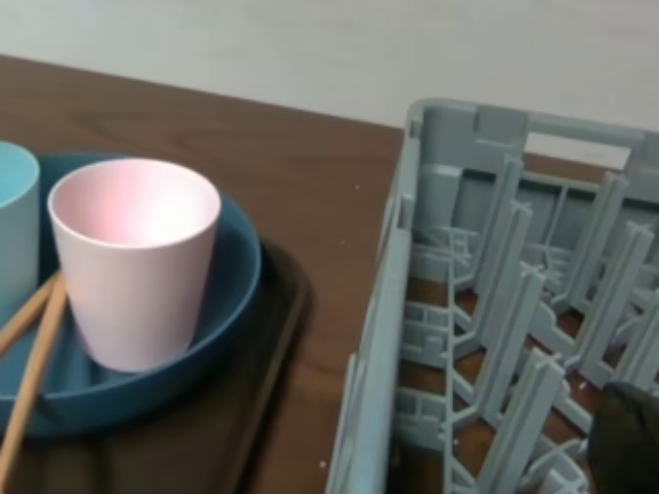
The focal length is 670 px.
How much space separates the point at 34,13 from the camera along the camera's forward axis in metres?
0.619

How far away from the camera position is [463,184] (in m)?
0.420

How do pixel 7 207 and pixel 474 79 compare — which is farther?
pixel 474 79

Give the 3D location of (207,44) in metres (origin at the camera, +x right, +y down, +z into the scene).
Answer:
(-0.114, -0.188, 0.602)

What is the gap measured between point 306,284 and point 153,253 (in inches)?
5.95

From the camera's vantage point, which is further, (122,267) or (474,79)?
(474,79)

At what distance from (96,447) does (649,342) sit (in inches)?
9.89

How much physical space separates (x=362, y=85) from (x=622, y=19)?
0.208 metres

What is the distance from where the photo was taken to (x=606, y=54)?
54.4 cm

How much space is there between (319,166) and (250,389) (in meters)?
0.244

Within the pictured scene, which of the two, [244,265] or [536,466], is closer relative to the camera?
[536,466]

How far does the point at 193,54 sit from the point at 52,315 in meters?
0.392

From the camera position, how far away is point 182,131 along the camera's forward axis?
0.552 m

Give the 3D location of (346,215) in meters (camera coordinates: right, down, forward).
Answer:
(0.010, -0.022, 0.474)

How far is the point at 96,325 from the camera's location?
28.9cm

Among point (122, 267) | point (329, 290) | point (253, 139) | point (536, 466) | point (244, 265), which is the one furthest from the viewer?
point (253, 139)

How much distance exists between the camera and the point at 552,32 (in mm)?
541

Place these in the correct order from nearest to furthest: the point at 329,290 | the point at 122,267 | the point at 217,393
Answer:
the point at 122,267
the point at 217,393
the point at 329,290

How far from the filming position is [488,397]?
12.62 inches

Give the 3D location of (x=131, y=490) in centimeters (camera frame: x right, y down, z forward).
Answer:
(-8.1, 9.9, 27.1)

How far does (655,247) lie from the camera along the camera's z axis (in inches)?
16.24

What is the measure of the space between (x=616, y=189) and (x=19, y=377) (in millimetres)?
327

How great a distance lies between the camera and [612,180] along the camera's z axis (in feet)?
1.280
